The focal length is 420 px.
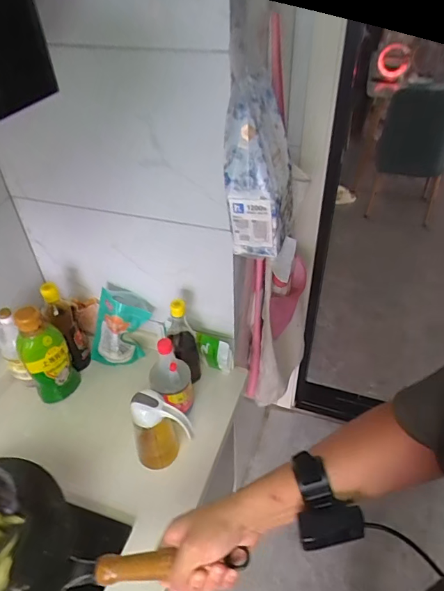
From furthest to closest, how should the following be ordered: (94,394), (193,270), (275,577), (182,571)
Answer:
(275,577) → (94,394) → (193,270) → (182,571)

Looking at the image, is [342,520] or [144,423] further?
[144,423]

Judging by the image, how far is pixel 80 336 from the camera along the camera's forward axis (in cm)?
105.7

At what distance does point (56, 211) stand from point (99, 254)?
0.14m

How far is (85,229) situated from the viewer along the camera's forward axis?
96.4cm

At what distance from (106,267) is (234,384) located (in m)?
0.42

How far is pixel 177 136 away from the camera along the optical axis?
0.80 meters

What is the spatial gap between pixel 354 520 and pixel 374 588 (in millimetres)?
1319

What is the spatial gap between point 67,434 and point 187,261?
0.49 meters

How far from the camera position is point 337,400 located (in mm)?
2010

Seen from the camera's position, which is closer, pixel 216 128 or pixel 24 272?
pixel 216 128

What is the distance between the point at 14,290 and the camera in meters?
1.09

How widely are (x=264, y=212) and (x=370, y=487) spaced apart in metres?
0.45

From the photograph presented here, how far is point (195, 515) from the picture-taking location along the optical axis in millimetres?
477

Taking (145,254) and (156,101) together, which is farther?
(145,254)

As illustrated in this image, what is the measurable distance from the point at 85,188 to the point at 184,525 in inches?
26.42

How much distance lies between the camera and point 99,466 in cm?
93.9

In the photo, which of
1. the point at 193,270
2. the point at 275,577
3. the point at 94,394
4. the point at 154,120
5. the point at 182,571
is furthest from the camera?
the point at 275,577

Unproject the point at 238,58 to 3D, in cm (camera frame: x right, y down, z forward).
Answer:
(2.5, -36.7, 64.6)

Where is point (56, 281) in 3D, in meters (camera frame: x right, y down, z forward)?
(-0.447, -0.038, 1.127)

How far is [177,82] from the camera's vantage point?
2.318ft

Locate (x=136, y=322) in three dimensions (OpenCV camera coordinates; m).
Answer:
(-0.207, 0.067, 1.016)

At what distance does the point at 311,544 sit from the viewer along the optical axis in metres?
0.43
